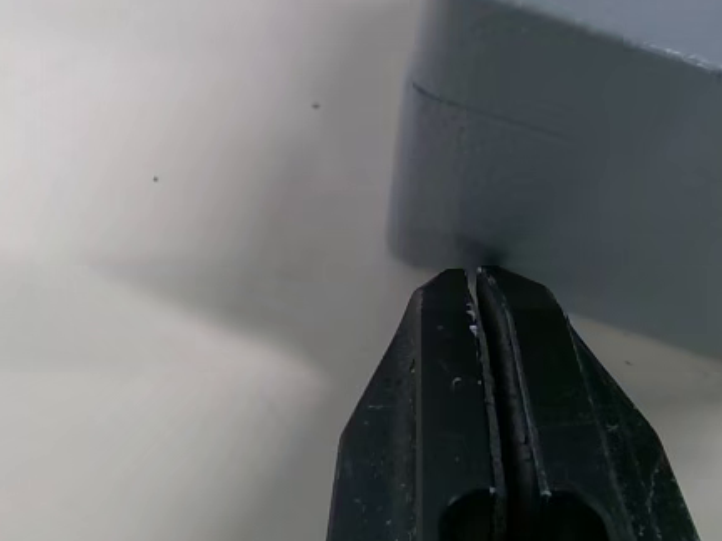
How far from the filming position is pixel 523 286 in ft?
0.25

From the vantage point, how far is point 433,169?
0.257ft

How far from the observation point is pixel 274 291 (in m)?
0.12

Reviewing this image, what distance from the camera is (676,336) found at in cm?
10.1

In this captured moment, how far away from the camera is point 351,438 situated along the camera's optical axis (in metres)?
0.06

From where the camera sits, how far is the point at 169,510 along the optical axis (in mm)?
102

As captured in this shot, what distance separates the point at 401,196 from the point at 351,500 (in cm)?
4.4

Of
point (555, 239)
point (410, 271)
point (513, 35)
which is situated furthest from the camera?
point (410, 271)

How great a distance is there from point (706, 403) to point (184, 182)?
0.10 m

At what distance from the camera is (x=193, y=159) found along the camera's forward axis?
128 mm

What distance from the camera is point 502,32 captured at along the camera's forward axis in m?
0.06

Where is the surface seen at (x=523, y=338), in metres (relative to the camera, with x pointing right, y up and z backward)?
(0.017, -0.007, -0.069)

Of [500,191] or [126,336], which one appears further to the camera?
[126,336]

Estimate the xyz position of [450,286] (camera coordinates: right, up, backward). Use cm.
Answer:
(1.1, -0.2, -7.7)

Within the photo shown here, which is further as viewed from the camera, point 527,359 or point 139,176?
point 139,176

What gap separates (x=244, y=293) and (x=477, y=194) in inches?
2.02

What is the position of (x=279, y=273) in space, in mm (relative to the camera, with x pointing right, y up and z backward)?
(-14, 0, -118)

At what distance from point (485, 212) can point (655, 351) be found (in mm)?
46

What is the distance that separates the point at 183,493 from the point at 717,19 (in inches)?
3.71

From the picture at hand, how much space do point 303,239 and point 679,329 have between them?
6.5 centimetres

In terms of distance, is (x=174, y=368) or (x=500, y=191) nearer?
(x=500, y=191)

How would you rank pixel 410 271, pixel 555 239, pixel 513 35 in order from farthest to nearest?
1. pixel 410 271
2. pixel 555 239
3. pixel 513 35

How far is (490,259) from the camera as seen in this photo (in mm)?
95
